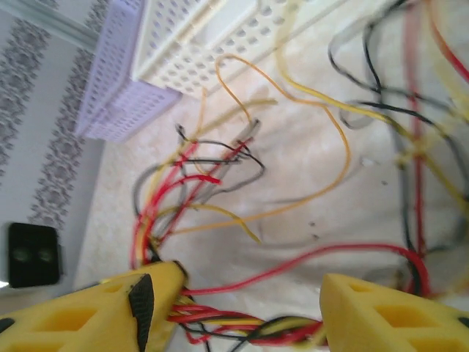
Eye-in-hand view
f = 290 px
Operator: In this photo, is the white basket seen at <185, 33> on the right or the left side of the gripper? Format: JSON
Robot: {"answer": "left"}
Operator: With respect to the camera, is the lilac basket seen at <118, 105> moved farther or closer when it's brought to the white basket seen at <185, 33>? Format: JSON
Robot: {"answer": "closer"}
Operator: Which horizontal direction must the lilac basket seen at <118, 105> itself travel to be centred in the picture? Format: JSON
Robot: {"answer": "right"}
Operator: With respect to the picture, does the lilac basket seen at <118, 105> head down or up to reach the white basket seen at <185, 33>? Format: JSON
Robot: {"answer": "up"}
